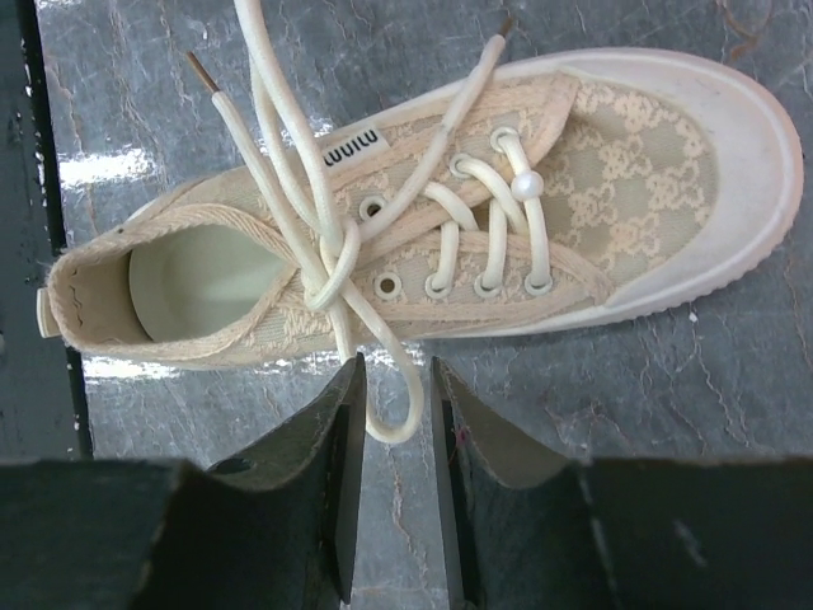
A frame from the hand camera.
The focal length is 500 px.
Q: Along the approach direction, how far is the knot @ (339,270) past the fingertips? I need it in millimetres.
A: 15 mm.
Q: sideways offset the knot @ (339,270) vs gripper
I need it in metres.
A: 0.016 m left.
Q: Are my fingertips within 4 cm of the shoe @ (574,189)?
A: No.
